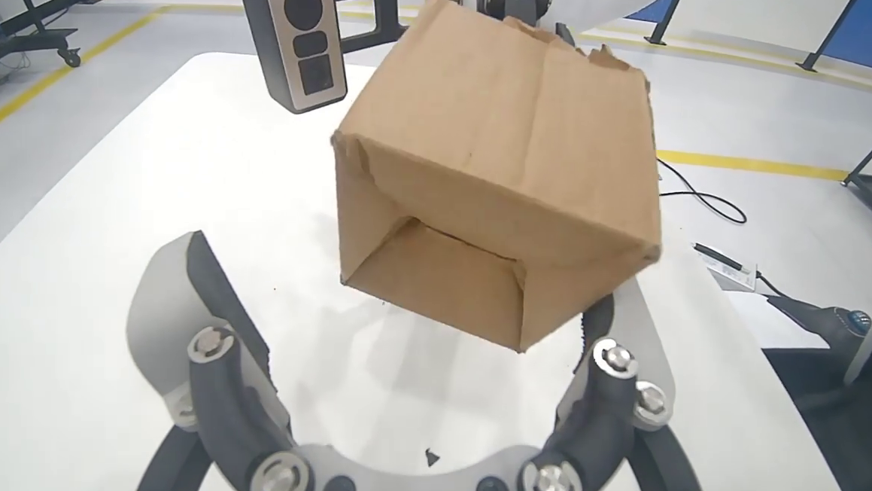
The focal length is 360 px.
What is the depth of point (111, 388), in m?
0.198
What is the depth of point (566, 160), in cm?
8.7
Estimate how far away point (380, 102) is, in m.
0.086
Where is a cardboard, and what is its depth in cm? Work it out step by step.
Position in the image: (497, 158)
Edge pixels: (343, 120), (660, 235)
Apparent size = sqrt((660 - 343)^2 + (235 - 120)^2) = 337 px
Physical size ≈ 7.6 cm
Depth = focal length * physical size / apparent size = 360 * 7.6 / 337 = 8.1 cm
